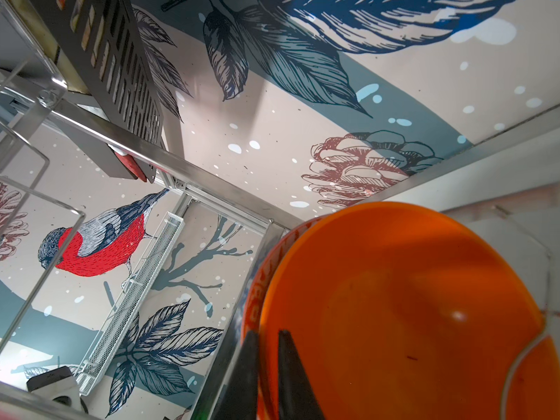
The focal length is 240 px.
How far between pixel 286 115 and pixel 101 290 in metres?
0.724

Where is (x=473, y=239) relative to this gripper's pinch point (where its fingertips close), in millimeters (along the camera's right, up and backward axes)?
(92, 37, -15)

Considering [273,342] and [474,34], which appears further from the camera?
[474,34]

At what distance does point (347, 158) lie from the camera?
373 mm

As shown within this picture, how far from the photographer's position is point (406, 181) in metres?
0.341

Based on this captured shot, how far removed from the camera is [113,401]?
0.631 m

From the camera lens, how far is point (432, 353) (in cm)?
12.5

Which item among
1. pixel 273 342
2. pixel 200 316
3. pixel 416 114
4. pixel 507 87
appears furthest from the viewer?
pixel 200 316

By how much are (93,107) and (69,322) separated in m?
0.730

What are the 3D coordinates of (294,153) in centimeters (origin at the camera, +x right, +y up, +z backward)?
(2.6, 9.5, -42.3)

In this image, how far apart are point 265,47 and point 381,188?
0.858 ft

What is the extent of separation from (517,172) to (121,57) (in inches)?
13.92

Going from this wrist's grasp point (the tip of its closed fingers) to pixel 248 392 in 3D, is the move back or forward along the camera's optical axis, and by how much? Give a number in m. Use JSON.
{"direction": "back", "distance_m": 0.030}

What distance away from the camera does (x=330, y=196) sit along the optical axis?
0.489 meters

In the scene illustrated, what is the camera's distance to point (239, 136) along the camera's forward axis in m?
0.446

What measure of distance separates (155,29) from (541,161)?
1.407 feet

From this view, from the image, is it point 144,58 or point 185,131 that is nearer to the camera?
point 144,58

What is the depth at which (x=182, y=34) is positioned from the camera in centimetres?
30.1

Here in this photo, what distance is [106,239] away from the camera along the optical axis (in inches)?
27.87

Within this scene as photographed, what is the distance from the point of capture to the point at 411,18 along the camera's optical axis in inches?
7.77

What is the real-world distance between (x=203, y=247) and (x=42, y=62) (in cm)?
67.7

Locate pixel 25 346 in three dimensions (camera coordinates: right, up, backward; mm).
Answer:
(-684, -343, -604)

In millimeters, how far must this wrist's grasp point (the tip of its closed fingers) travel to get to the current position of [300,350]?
32

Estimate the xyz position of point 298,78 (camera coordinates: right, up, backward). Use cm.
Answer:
(2.2, 15.1, -28.9)

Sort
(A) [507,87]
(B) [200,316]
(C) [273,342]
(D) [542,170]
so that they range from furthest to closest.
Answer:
(B) [200,316] → (A) [507,87] → (D) [542,170] → (C) [273,342]

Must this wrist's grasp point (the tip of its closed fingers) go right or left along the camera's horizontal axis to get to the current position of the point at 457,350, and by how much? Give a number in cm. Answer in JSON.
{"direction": "right", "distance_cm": 9.3}

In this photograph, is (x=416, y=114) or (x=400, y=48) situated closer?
(x=400, y=48)
